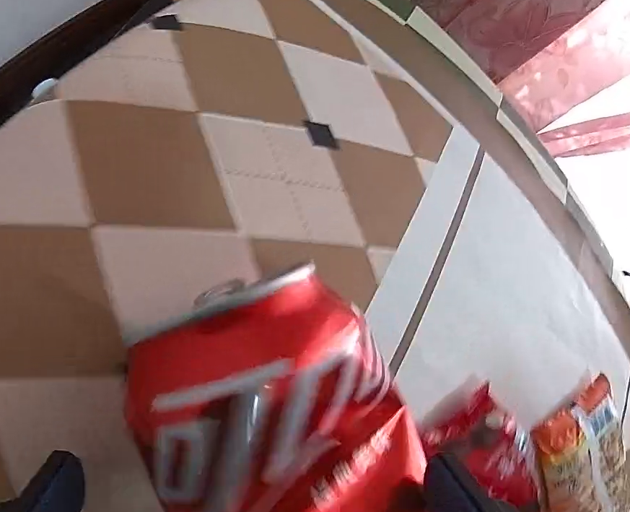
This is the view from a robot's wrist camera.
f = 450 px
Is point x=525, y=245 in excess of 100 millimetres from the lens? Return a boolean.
true

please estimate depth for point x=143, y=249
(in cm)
13.1 centimetres

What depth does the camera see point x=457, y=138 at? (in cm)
22.7 centimetres

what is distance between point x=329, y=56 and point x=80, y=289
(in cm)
15.2 centimetres

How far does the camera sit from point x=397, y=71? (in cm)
21.9 centimetres

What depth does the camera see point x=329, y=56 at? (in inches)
7.8 inches

